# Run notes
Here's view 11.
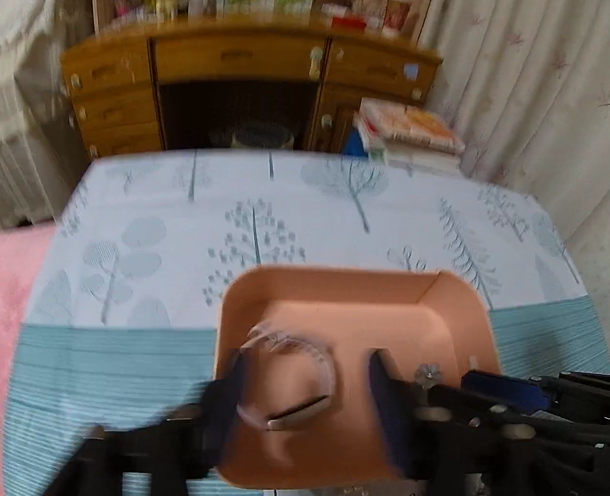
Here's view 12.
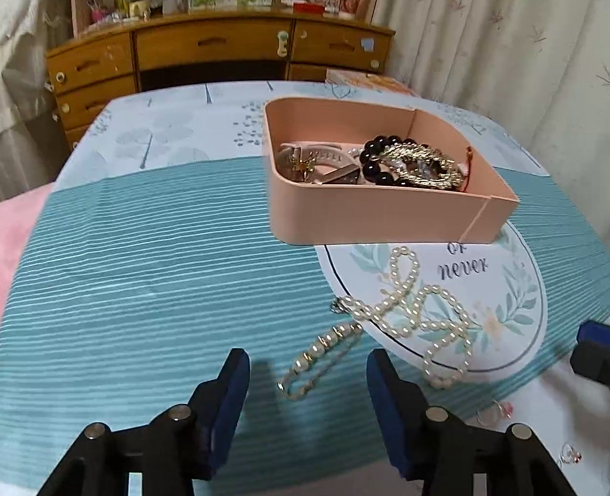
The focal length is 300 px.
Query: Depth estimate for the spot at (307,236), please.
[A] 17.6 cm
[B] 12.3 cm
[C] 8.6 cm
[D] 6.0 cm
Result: A
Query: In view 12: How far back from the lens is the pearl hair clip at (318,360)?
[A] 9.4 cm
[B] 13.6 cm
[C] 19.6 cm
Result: B
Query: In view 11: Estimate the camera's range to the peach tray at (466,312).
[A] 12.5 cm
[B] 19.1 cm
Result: B
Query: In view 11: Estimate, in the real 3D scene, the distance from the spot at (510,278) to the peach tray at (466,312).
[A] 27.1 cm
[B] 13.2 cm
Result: B
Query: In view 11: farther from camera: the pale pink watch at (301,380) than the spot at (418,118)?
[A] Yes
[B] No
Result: B
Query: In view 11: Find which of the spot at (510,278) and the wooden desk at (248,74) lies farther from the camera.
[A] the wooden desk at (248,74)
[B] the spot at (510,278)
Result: A
